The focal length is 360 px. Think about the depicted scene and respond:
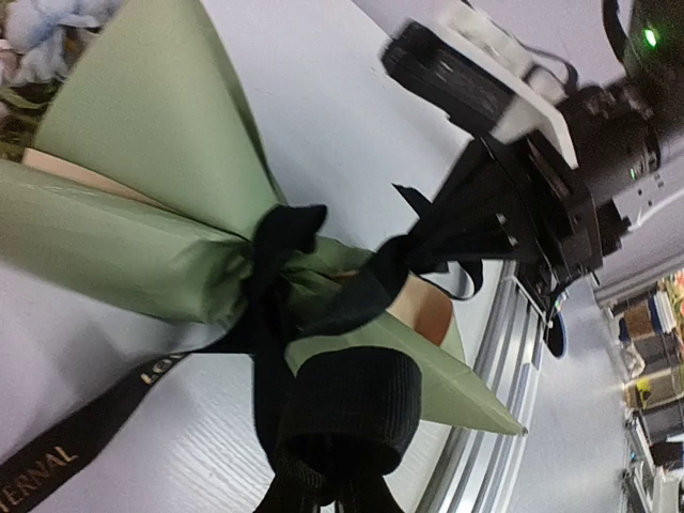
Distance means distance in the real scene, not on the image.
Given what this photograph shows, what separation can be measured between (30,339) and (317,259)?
15.7cm

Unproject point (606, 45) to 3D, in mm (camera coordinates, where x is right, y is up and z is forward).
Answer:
(432, 322, 397)

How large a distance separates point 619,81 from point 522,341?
0.303m

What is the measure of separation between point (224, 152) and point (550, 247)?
0.170m

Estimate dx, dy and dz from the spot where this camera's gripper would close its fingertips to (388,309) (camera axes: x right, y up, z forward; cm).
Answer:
(2.8, 2.1, 8.9)

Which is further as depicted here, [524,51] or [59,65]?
[59,65]

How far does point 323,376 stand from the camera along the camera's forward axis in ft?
0.262

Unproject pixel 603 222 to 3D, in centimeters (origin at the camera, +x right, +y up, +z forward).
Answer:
(33.1, 3.3, 36.0)

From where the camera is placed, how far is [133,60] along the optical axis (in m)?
0.129

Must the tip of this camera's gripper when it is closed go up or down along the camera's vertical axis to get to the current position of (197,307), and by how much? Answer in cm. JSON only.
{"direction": "up", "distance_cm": 2.4}

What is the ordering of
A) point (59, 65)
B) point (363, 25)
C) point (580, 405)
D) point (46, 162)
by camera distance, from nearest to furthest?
point (46, 162) < point (59, 65) < point (580, 405) < point (363, 25)

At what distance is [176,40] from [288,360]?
0.528 feet

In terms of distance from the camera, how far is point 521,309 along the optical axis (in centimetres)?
38.8

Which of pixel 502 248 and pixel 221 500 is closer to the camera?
pixel 221 500

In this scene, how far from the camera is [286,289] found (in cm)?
17.2

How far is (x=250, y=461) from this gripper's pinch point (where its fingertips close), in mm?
112

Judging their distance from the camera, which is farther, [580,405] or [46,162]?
[580,405]

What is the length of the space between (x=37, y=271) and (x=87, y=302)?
37mm

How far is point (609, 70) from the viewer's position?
16.42 inches

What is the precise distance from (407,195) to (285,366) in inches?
9.61

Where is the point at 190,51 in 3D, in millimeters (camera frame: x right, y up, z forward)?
(-67, 94, 146)

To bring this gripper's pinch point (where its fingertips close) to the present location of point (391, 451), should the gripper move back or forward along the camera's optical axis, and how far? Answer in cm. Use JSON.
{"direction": "back", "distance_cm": 2.6}

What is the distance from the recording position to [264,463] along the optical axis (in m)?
0.177

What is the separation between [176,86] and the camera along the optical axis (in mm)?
145

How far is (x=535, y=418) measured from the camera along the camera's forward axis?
1.070ft

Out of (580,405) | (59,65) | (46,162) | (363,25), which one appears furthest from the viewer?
(363,25)

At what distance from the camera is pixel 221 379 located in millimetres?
185
